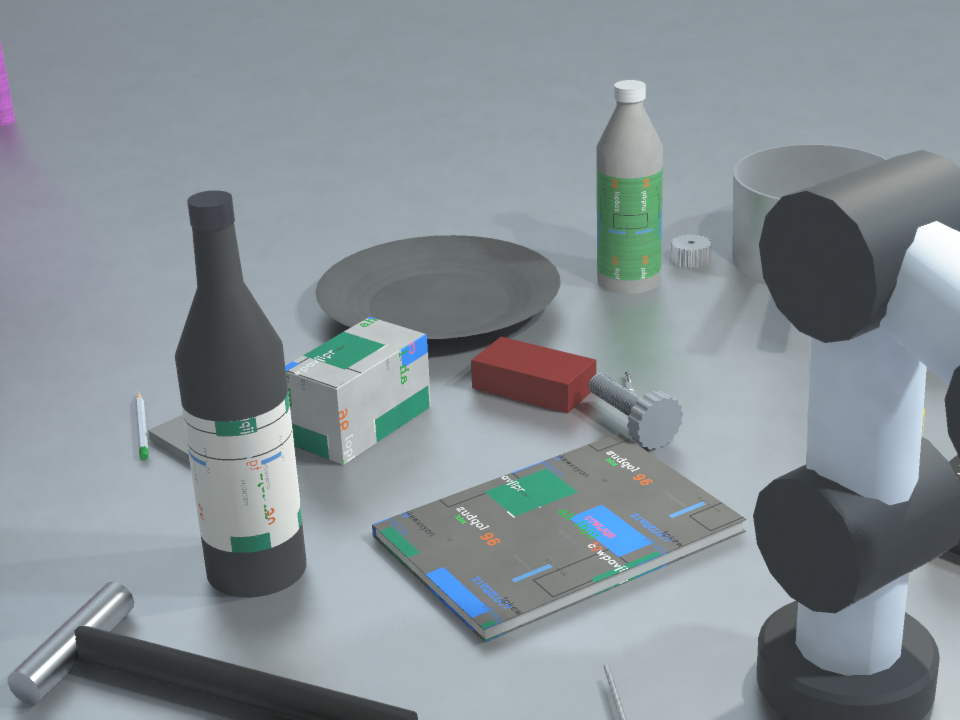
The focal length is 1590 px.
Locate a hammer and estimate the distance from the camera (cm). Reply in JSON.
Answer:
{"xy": [178, 669], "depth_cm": 106.9}

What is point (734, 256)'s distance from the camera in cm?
166.5

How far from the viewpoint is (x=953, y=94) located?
6.942 ft

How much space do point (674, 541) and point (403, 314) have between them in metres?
0.48

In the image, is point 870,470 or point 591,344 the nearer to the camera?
point 870,470

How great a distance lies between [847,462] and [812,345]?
0.07m

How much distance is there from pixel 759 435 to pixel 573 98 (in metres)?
0.92

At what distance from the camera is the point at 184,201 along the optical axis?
1885 mm

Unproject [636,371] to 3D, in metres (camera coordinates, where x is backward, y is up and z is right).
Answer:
(-1.463, -0.011, 0.144)

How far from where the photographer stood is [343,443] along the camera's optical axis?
1.33m

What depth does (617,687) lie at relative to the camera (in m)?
1.07

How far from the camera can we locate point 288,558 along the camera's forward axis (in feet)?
3.86

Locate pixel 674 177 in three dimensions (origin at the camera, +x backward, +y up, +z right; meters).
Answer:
(-1.890, 0.217, 0.231)

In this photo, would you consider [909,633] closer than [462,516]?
Yes

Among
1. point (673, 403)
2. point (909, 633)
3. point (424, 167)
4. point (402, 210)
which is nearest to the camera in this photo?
point (909, 633)

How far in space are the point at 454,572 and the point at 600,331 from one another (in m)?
0.43

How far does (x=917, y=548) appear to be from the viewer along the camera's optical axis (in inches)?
38.15

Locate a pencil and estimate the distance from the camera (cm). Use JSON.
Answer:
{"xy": [141, 428], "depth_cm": 139.1}

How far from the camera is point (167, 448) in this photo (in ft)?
4.49
